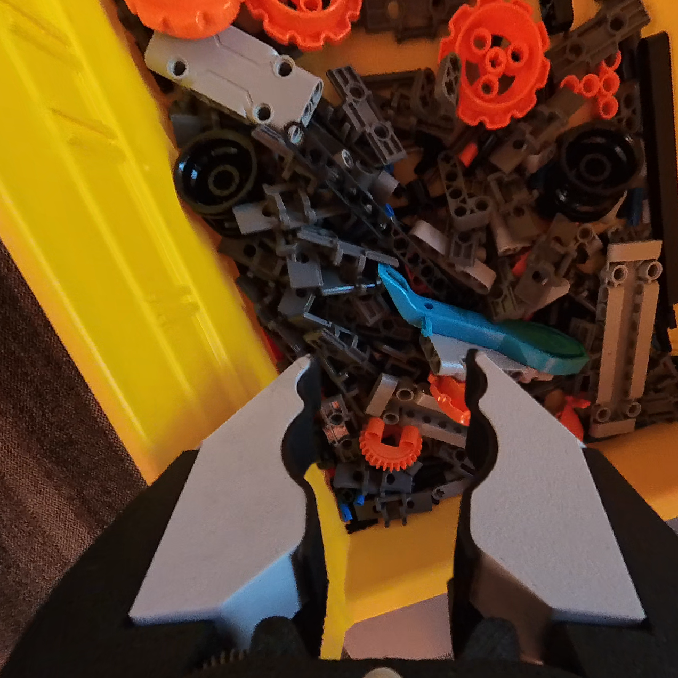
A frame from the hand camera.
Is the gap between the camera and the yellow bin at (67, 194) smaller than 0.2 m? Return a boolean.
True
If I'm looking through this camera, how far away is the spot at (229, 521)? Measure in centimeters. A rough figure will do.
8 cm.
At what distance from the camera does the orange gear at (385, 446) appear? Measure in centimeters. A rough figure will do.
19 cm.
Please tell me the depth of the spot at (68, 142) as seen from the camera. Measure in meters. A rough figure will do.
0.12 m.
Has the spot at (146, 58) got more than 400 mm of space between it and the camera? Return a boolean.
False
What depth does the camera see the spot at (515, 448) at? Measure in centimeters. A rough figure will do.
9 cm.
